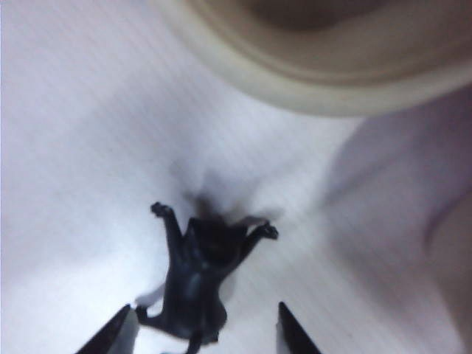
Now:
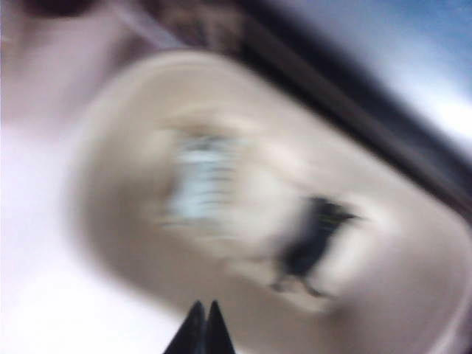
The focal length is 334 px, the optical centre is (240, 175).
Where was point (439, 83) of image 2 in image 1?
out of view
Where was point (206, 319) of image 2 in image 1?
on the gripper
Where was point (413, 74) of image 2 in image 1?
out of view
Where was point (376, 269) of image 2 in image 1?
out of view
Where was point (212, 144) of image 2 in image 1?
out of view
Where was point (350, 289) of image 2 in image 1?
out of view
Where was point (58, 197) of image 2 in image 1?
[294, 203]
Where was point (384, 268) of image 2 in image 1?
out of view
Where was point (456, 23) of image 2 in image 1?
out of view
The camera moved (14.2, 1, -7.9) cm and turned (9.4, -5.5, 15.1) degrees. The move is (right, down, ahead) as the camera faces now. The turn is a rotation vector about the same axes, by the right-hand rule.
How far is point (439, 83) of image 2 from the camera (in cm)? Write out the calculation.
Same point in image 1: out of view, so can't triangulate
Depth by eye ≈ 18.6 cm
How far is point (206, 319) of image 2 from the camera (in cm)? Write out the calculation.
Same point in image 1: it moves with the camera, so can't triangulate
Depth by eye ≈ 9.0 cm
